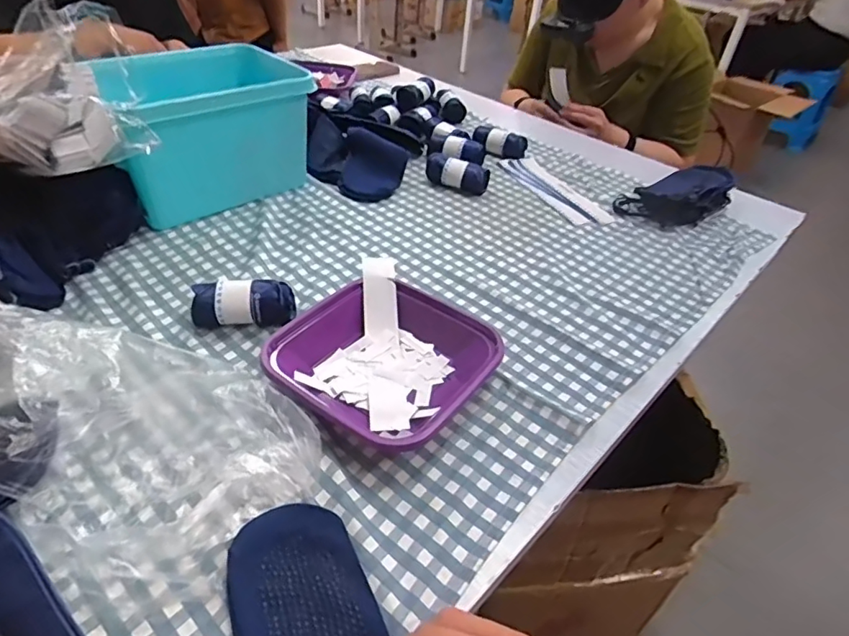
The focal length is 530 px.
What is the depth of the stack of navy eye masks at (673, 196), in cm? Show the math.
Opposite edges: (618, 214), (728, 170)
Actual size ≈ 19.2 cm
Size in the image = √((728 − 618)² + (214 − 170)²) = 118 px
Depth = focal length × actual size / size in the image = 530 × 19.2 / 118 = 86.2 cm
